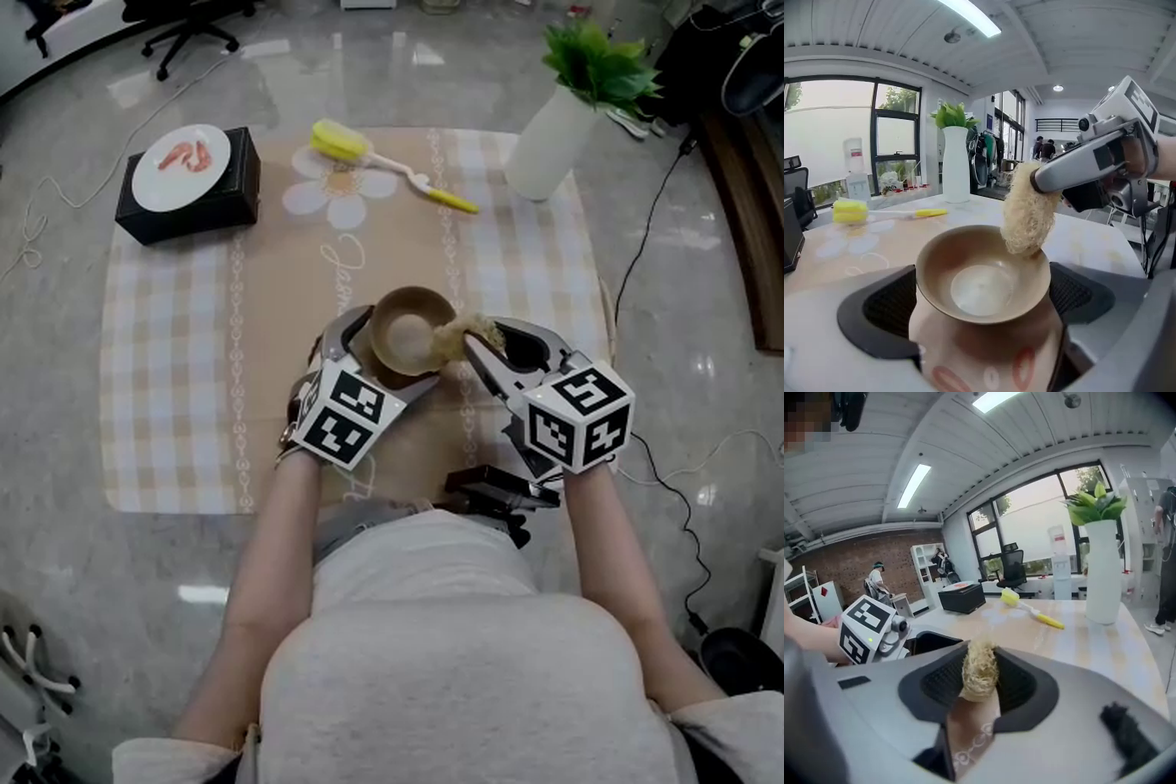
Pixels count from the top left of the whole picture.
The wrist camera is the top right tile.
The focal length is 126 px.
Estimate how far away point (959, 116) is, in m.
0.321
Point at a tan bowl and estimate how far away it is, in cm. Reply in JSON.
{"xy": [982, 277], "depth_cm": 13.2}
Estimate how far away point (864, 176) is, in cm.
136.1
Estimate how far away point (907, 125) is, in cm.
212.8
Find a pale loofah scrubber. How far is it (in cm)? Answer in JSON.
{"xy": [1025, 212], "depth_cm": 11.5}
